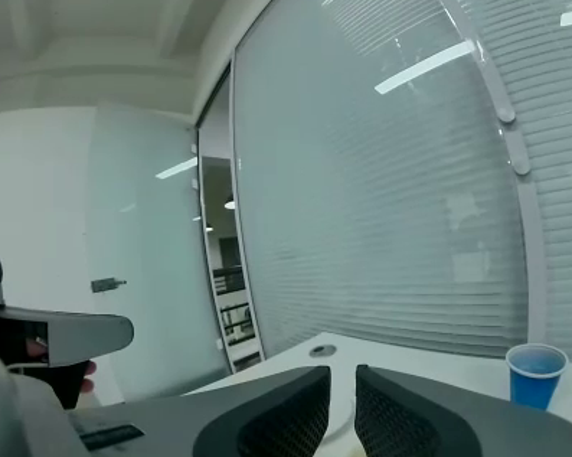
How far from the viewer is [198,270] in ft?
6.03

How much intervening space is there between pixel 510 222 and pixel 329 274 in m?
0.48

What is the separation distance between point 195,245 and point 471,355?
1953 millimetres

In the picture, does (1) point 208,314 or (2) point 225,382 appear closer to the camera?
(2) point 225,382

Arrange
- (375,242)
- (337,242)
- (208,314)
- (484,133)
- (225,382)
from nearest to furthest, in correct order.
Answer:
1. (484,133)
2. (225,382)
3. (375,242)
4. (337,242)
5. (208,314)

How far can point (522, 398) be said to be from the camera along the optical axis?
0.313 ft

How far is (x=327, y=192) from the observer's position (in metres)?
0.62

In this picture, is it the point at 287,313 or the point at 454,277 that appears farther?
the point at 287,313

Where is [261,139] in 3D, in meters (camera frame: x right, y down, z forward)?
(-0.114, -0.385, 0.945)

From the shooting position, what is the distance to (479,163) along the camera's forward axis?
289 millimetres

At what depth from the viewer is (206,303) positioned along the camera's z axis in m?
1.81

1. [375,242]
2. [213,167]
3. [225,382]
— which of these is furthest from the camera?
[213,167]

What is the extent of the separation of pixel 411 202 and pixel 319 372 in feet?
1.39

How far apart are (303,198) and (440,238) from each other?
0.45 meters

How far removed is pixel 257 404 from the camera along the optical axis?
0.07m

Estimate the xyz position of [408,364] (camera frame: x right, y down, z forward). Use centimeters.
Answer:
(20.2, 23.5, 28.9)

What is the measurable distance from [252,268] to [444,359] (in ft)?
2.94

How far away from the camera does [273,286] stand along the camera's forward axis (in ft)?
2.95

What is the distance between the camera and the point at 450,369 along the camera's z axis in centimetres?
22.9

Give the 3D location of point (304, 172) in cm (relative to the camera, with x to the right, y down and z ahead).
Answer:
(5.6, -18.1, 70.1)

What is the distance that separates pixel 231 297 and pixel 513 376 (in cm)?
231.7

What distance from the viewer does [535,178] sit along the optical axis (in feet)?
0.68

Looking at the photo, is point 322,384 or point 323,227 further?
point 323,227
